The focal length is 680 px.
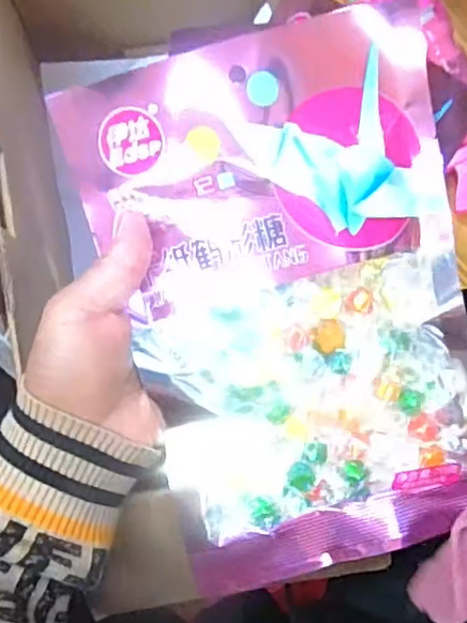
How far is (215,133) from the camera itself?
31.4 cm

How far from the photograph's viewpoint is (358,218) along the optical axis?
0.309 m

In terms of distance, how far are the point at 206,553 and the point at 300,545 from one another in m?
0.047

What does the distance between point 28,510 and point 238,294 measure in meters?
0.135

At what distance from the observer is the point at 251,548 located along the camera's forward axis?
0.318 m

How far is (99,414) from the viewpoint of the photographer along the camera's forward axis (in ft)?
0.966

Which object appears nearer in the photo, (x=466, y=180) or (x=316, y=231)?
(x=316, y=231)

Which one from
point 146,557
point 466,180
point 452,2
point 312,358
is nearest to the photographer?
point 312,358

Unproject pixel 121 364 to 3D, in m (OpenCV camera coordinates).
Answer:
(-0.049, 0.024, 0.300)

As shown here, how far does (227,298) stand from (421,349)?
95mm

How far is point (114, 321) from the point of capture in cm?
29.5

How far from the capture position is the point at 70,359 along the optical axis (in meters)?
0.285

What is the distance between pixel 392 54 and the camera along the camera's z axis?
0.314 m

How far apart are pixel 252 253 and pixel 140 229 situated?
0.050 meters

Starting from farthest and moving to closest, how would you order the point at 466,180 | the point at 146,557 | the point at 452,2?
the point at 452,2 → the point at 466,180 → the point at 146,557

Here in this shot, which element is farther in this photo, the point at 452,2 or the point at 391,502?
the point at 452,2

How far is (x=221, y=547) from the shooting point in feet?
1.033

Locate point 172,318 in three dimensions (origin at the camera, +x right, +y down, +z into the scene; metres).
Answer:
(-0.028, 0.004, 0.321)

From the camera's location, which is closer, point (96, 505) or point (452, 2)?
point (96, 505)

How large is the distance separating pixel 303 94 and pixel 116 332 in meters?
0.135

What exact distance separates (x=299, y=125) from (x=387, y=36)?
53 millimetres

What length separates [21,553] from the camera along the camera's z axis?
28.2cm

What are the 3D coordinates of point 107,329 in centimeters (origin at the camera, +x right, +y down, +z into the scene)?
(-5.4, 0.8, 29.2)
